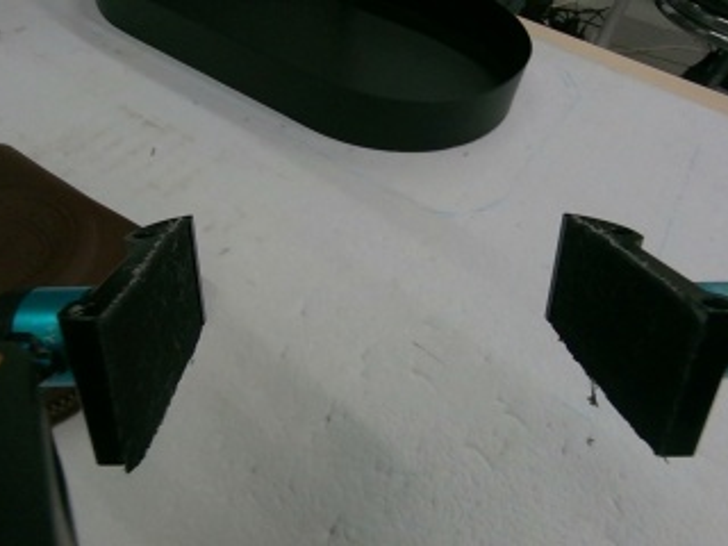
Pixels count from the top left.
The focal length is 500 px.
Weighing the surface at (x=214, y=333) against the tray located at (x=344, y=69) for camera distance, the nearer is the surface at (x=214, y=333).
Comparing the surface at (x=515, y=312) with the surface at (x=565, y=280), the nearer to the camera is the surface at (x=565, y=280).
The direct distance between the tray located at (x=344, y=69) and the surface at (x=362, y=108) works out to 7.5 centimetres.
Along the camera's viewing axis, the surface at (x=574, y=415) is 17.3 centimetres out.
The surface at (x=604, y=522) appears at a camera distance of 15.2 centimetres.
The distance from the camera to the surface at (x=362, y=108) comes out to 23.5 centimetres.
